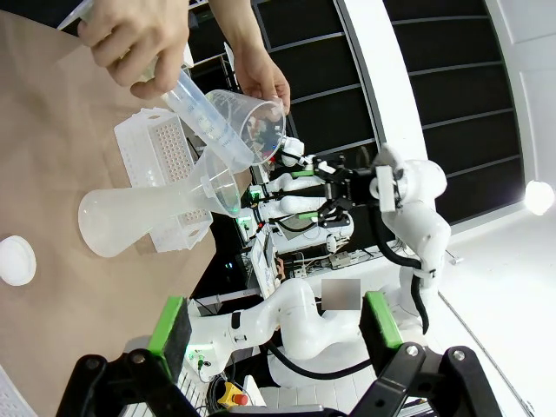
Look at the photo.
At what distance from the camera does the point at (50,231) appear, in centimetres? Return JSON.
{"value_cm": 32}
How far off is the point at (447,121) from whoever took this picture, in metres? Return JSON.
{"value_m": 4.37}
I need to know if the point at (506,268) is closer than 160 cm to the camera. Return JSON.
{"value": false}
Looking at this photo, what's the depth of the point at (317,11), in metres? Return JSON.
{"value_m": 4.02}
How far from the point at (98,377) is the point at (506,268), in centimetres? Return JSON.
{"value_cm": 474}
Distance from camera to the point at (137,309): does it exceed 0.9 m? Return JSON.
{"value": false}
